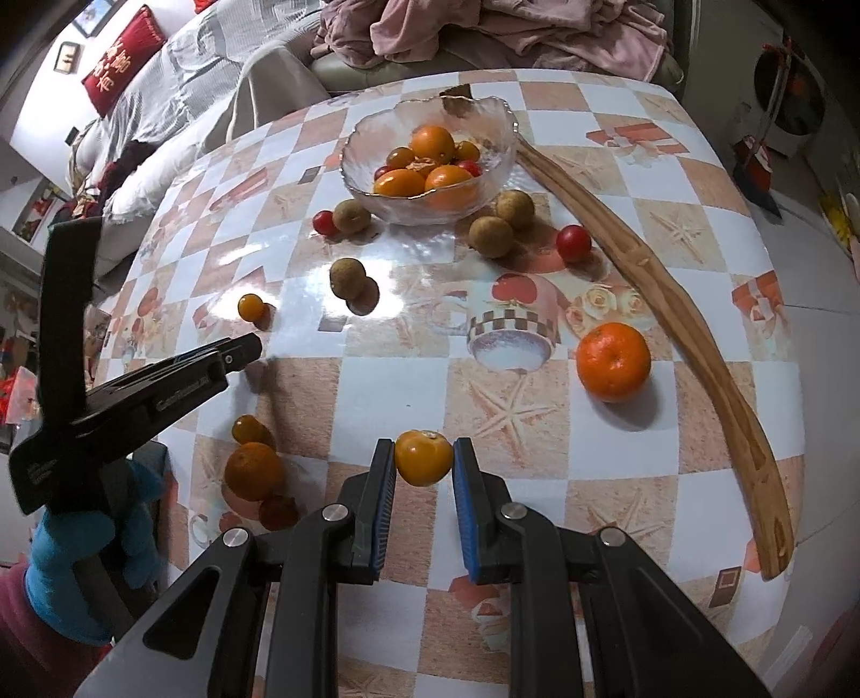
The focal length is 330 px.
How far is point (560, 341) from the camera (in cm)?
16.9
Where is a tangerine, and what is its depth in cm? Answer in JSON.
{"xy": [613, 361], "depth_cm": 13.1}
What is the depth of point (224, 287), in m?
0.257
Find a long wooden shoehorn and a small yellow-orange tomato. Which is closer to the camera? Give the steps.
Long wooden shoehorn: pixel (672, 317), depth ≈ 14.4 cm
Small yellow-orange tomato: pixel (423, 458), depth ≈ 10.8 cm
Comparison: 10.8 < 14.4
Closer to the camera: small yellow-orange tomato
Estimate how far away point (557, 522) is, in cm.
14.2
